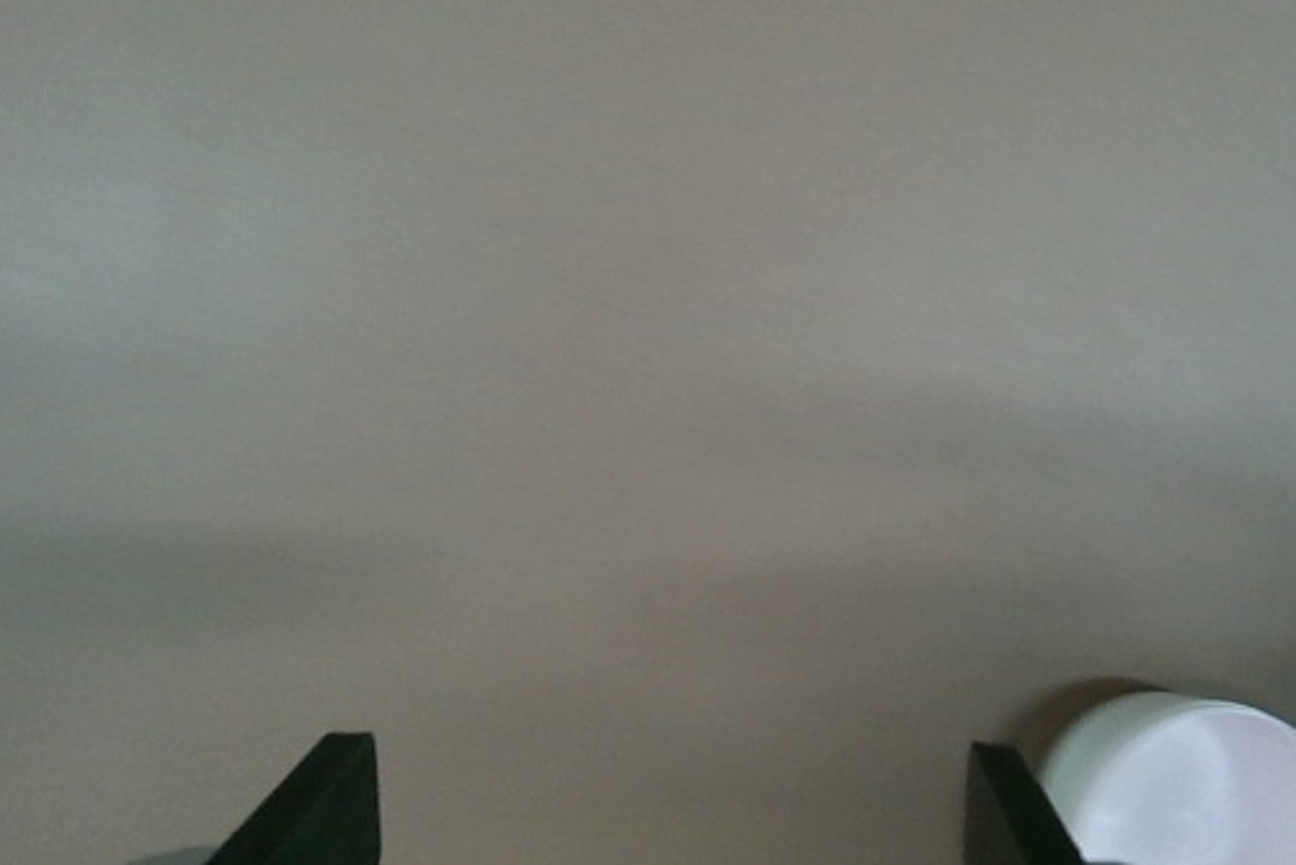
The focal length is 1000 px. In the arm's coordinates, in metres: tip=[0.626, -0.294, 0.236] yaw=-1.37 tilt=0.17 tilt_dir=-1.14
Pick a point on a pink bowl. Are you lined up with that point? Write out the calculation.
Pink bowl: at (1206, 809)
Where the gripper would land: (615, 547)
Gap right in the picture ≈ 0.247 m
Gap up in the picture ≈ -0.122 m
Picture right, in the arm's axes = (cos(yaw), sin(yaw)) = (cos(-1.37), sin(-1.37)) = (0.199, -0.980)
Picture up, in the arm's axes = (-sin(yaw), cos(yaw)) = (0.980, 0.199)
Move = gap right × picture right + gap up × picture up = 0.247 × (0.199, -0.980) + (-0.122) × (0.980, 0.199) = (-0.070, -0.266) m
Target = tip + move = (0.626, -0.294) + (-0.070, -0.266) = (0.556, -0.560) m
Distance to move = √((-0.070)² + (-0.266)²) = 0.275 m
Lined up (within 0.02 m)? 0.275 ≥ 0.02, so no
